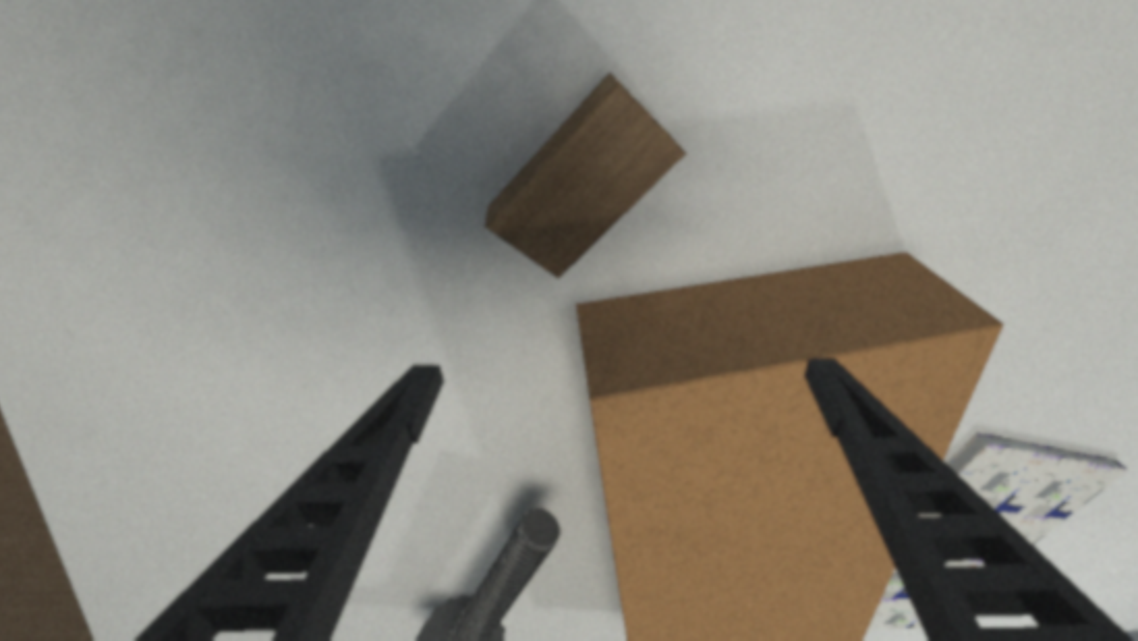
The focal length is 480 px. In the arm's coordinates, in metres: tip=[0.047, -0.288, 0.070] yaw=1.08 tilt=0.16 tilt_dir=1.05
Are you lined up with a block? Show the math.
Block: at (583, 179)
Where the gripper would land: (587, 219)
Gap right in the image ≈ -0.001 m
Gap up in the image ≈ 0.013 m
Image right, in the arm's axes = (cos(yaw), sin(yaw)) = (cos(1.08), sin(1.08)) = (0.471, 0.882)
Image up, in the arm's axes = (-sin(yaw), cos(yaw)) = (-0.882, 0.471)
Move = gap right × image right + gap up × image up = -0.001 × (0.471, 0.882) + 0.013 × (-0.882, 0.471) = (-0.012, 0.005) m
Target = tip + move = (0.047, -0.288) + (-0.012, 0.005) = (0.035, -0.283) m
Distance to move = √((-0.012)² + 0.005²) = 0.013 m
Lined up (within 0.02 m)? 0.013 < 0.02, so yes
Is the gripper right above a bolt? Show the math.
Bolt: at (496, 586)
Where the gripper would land: (587, 219)
Gap right in the image ≈ -0.054 m
Gap up in the image ≈ -0.182 m
Image right, in the arm's axes = (cos(yaw), sin(yaw)) = (cos(1.08), sin(1.08)) = (0.471, 0.882)
Image up, in the arm's axes = (-sin(yaw), cos(yaw)) = (-0.882, 0.471)
Move = gap right × image right + gap up × image up = -0.054 × (0.471, 0.882) + (-0.182) × (-0.882, 0.471) = (0.135, -0.133) m
Target = tip + move = (0.047, -0.288) + (0.135, -0.133) = (0.182, -0.421) m
Distance to move = √(0.135² + (-0.133)²) = 0.190 m
Lined up (within 0.02 m)? 0.190 ≥ 0.02, so no
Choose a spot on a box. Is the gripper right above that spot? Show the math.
Box: at (755, 447)
Where the gripper would land: (587, 219)
Gap right in the image ≈ 0.052 m
Gap up in the image ≈ -0.079 m
Image right, in the arm's axes = (cos(yaw), sin(yaw)) = (cos(1.08), sin(1.08)) = (0.471, 0.882)
Image up, in the arm's axes = (-sin(yaw), cos(yaw)) = (-0.882, 0.471)
Move = gap right × image right + gap up × image up = 0.052 × (0.471, 0.882) + (-0.079) × (-0.882, 0.471) = (0.094, 0.009) m
Target = tip + move = (0.047, -0.288) + (0.094, 0.009) = (0.141, -0.279) m
Distance to move = √(0.094² + 0.009²) = 0.094 m
Lined up (within 0.02 m)? 0.094 ≥ 0.02, so no
